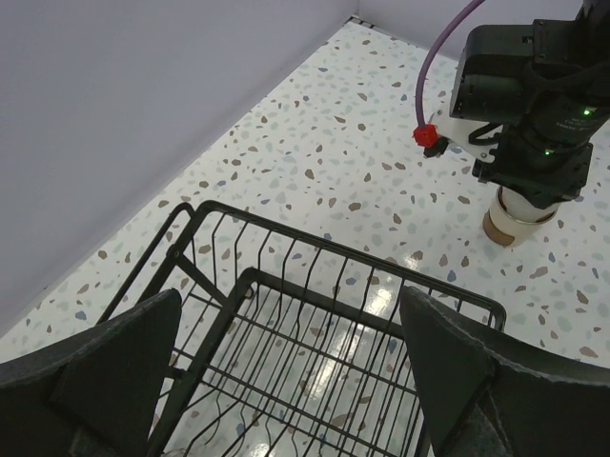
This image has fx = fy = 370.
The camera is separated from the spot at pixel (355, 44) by 806 millimetres.
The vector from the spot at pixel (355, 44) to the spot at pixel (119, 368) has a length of 850 millimetres.
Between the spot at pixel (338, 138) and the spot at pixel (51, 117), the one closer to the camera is the spot at pixel (51, 117).
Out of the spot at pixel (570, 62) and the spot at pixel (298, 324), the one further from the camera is the spot at pixel (298, 324).
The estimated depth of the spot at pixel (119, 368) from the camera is 99 millimetres.
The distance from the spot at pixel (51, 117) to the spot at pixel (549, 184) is 588 millimetres.
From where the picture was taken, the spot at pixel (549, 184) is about 357 millimetres away.
